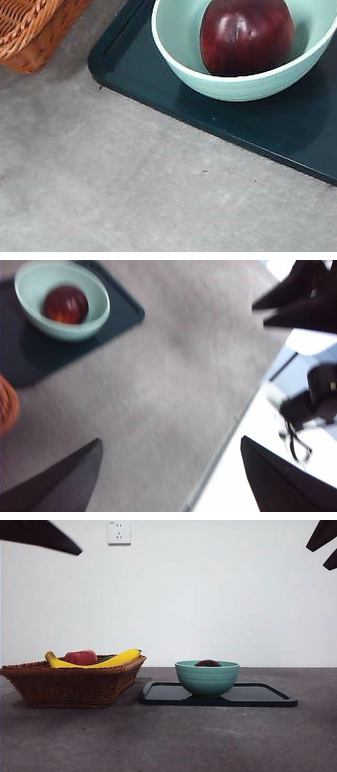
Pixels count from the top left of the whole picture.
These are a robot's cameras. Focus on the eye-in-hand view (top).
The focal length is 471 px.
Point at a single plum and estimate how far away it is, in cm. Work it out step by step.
Location: (246, 29)
Edge pixels: (200, 31), (293, 31)
Apparent size = 293 - 200 = 93 px
Actual size ≈ 6.0 cm
Distance = focal length × actual size / apparent size = 471 × 6.0 / 93 = 30.4 cm
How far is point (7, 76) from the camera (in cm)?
42.9
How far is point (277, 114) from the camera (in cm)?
33.1
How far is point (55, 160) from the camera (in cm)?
37.4
